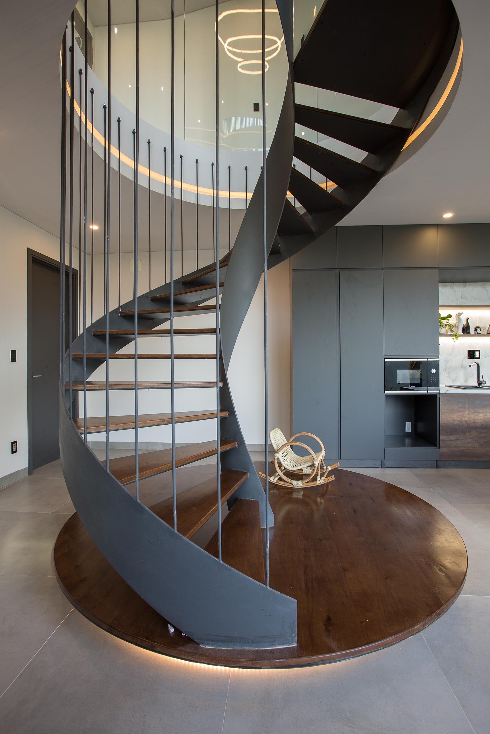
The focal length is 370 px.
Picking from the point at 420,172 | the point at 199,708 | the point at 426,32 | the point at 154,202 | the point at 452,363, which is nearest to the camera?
the point at 199,708

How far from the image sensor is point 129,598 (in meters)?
1.61

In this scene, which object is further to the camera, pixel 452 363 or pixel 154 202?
pixel 452 363

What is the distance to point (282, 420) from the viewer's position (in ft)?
16.3

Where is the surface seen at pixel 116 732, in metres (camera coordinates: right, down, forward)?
(-0.38, 1.08, 1.11)

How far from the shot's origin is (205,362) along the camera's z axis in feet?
16.3

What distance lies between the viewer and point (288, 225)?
2.73 m

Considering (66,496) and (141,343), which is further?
(141,343)

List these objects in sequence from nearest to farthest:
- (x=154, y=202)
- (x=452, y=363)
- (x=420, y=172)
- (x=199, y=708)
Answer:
(x=199, y=708)
(x=420, y=172)
(x=154, y=202)
(x=452, y=363)

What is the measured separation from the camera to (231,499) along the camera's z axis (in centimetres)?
234

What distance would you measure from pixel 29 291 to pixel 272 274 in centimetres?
284

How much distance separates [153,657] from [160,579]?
31 cm

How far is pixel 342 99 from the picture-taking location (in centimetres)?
321

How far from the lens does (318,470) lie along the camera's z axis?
2.98 meters

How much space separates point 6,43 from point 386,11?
176cm

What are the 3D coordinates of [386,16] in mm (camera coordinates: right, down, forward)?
(610, -1511, 1609)

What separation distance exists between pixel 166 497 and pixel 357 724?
1.52 metres

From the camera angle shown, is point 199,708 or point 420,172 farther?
point 420,172

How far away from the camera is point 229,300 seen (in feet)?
6.64

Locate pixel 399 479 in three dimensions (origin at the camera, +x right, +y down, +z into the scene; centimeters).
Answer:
(154, 112, 373)

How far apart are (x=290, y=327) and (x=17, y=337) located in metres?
3.10

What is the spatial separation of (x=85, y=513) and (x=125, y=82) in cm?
363

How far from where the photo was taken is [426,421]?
14.2ft
